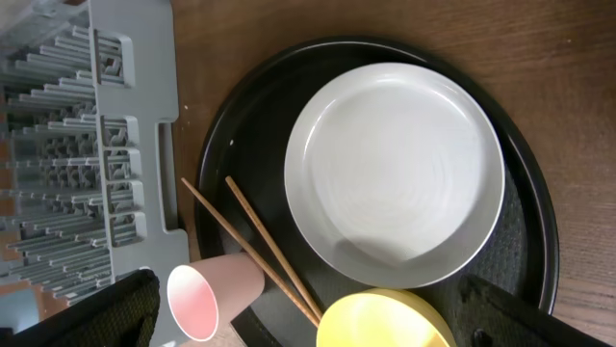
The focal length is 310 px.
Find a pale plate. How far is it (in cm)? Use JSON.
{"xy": [395, 168], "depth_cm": 27.0}
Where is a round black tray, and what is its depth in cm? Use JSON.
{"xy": [244, 147], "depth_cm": 36.6}
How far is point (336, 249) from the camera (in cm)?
30.0
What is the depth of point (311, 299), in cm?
32.8
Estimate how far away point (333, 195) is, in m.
0.305
